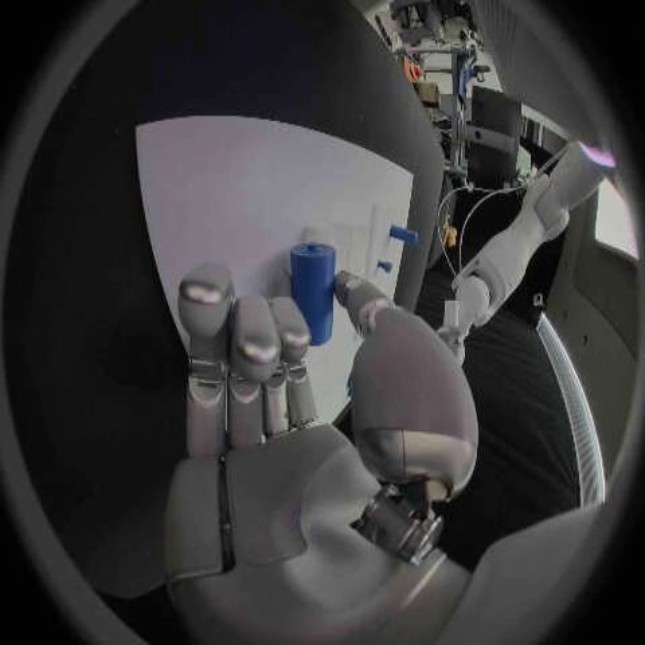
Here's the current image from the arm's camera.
Q: Which is nearest the camera out of pixel (393, 171) and pixel (168, 235)?
A: pixel (168, 235)
Q: I need to know if pixel (386, 268) is closer than 540 millimeters to the camera. Write 1 for yes and 0 for no.
A: 1
Q: Which is nearest the camera out of pixel (169, 438) and pixel (480, 332)?
A: pixel (169, 438)
Q: camera to pixel (180, 164) distance pls
I need it in millimeters. Leave out the unit.
A: 65
Q: Quick one: depth of pixel (186, 374), in millimeters? Leave out the unit.
A: 107
Q: How long would a straight line from pixel (386, 268) to pixel (169, 438) be, in millimeters? Leave out the unit.
A: 299
